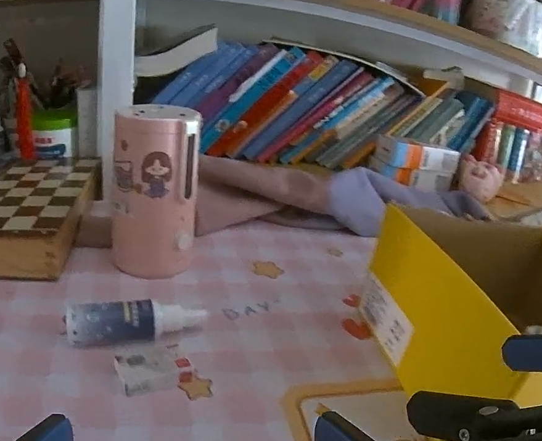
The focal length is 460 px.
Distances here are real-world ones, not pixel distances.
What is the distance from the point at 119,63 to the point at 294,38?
411mm

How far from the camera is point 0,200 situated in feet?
1.53

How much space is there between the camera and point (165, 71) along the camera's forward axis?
61.0cm

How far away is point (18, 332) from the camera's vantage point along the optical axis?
338 mm

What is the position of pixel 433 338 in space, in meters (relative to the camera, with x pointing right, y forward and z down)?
(0.126, 0.328, 0.083)

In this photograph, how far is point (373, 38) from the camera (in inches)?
34.25

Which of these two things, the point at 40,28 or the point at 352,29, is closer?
the point at 40,28

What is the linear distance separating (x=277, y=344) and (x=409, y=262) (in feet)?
0.43

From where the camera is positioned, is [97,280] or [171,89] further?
[171,89]

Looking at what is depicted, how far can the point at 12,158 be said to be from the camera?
2.026 feet

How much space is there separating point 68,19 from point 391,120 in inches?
23.74

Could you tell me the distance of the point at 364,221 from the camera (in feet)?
2.06

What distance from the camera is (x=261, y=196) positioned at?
606 millimetres

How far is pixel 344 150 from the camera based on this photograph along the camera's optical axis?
0.77 m

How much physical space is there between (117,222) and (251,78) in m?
0.35

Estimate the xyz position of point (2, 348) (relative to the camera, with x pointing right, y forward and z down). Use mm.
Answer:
(-216, 316, 97)

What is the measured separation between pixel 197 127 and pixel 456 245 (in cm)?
27.7

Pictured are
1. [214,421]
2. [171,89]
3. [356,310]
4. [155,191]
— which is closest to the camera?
[214,421]

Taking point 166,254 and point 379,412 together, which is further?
point 166,254

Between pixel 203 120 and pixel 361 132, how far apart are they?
25.9 cm

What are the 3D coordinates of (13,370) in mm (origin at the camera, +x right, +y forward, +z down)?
(-194, 297, 109)

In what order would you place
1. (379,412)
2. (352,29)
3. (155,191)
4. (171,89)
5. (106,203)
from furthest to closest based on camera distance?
1. (352,29)
2. (171,89)
3. (106,203)
4. (155,191)
5. (379,412)

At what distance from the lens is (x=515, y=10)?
621 millimetres
